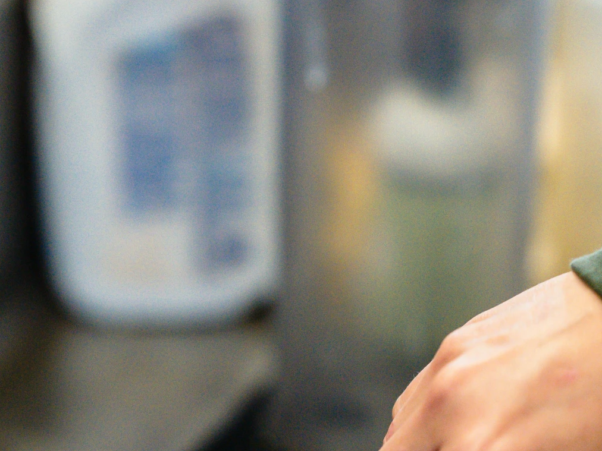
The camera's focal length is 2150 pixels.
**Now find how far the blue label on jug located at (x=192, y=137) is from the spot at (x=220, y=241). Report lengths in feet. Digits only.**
0.2

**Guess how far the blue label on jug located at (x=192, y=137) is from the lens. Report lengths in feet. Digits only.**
4.0

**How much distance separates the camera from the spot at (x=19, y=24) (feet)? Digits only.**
4.0

